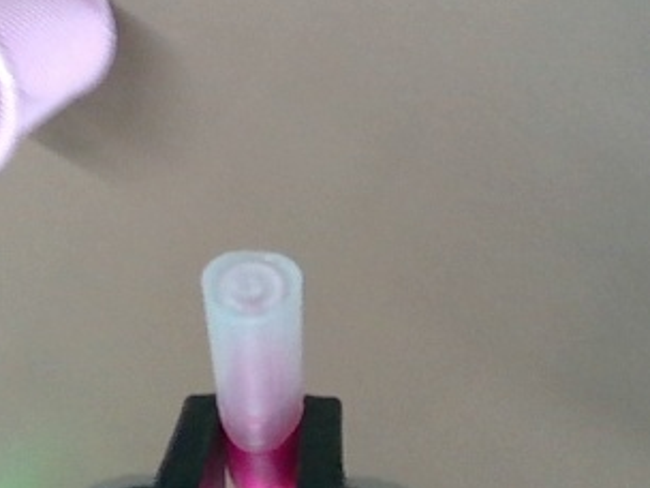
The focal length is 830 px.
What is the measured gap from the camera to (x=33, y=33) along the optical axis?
1.087ft

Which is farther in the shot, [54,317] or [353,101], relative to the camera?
[54,317]

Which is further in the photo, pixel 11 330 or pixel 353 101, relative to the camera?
pixel 11 330

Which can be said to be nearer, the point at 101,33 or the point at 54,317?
the point at 101,33

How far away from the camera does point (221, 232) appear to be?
442 millimetres

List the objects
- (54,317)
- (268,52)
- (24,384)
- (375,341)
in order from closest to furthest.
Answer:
(268,52)
(375,341)
(54,317)
(24,384)

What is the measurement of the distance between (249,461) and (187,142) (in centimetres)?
28.4

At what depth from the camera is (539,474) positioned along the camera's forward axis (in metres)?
0.481

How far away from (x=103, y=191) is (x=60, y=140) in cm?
3.5

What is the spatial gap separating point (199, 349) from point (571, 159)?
0.771ft

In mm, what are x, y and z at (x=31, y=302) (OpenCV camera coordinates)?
(-175, 34, 495)

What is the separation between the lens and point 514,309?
430 millimetres

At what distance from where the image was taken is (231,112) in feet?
1.330

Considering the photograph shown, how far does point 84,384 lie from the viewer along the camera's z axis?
0.519 meters

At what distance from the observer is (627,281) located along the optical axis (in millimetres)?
409

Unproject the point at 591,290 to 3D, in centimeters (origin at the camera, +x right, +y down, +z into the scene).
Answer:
(13.2, 2.2, 41.6)

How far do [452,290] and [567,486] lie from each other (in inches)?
5.59

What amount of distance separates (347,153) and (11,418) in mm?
303

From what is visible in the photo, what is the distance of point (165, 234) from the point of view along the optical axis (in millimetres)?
450

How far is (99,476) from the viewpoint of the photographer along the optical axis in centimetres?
55.7

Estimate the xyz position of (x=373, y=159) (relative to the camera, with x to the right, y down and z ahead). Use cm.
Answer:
(2.3, -4.2, 40.3)

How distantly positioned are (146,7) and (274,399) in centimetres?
28.8

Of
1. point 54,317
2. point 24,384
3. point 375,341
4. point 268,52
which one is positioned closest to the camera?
point 268,52
